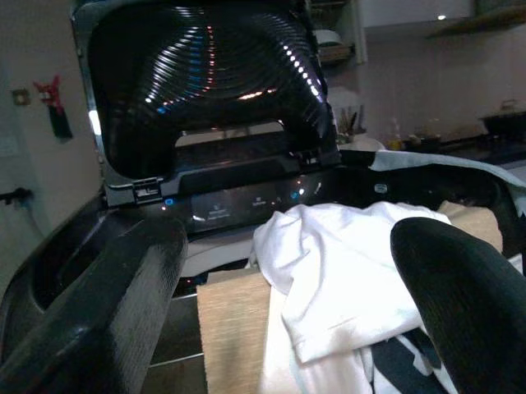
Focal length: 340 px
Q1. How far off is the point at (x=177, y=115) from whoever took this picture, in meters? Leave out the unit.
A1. 0.569

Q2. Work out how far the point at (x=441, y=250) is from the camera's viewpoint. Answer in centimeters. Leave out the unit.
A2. 8.0

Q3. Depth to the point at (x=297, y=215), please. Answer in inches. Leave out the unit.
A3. 12.5

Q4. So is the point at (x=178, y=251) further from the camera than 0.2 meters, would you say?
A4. no

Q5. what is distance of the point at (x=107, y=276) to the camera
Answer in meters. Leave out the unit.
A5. 0.066

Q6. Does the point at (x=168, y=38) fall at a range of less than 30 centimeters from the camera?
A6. no

